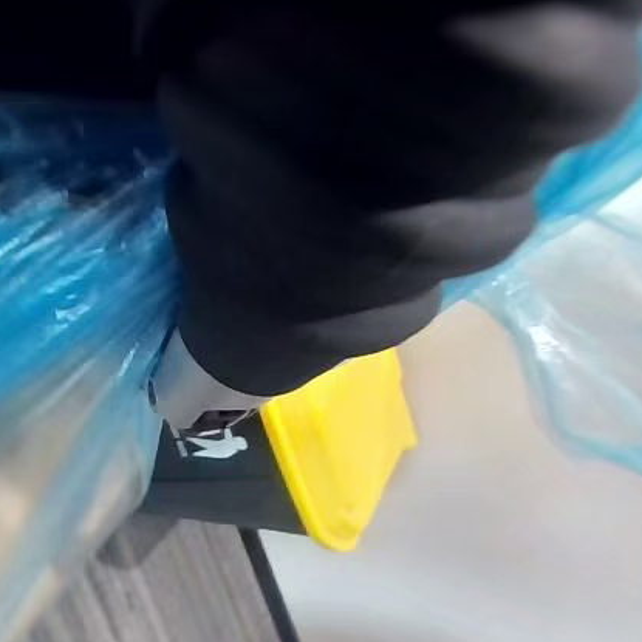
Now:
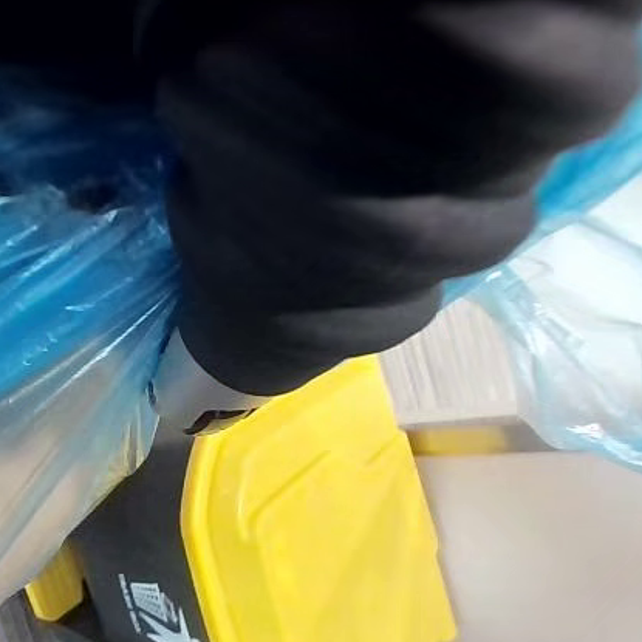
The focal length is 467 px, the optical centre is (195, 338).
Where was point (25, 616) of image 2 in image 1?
hidden
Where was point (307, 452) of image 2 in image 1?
hidden
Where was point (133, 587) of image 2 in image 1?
hidden
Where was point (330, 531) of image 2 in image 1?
hidden
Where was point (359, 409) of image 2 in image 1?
hidden
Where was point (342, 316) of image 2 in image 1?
on the gripper
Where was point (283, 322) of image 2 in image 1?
on the gripper
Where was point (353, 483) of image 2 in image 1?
hidden
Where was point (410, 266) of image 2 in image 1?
on the gripper
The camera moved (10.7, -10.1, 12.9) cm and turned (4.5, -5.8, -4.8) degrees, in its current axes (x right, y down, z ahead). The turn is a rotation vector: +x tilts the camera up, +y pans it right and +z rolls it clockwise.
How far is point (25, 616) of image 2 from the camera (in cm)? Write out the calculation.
Match in image 1: hidden, so can't triangulate
Depth by eye ≈ 63.4 cm
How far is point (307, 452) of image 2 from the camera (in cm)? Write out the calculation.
Match in image 1: hidden, so can't triangulate
Depth by eye ≈ 38.5 cm
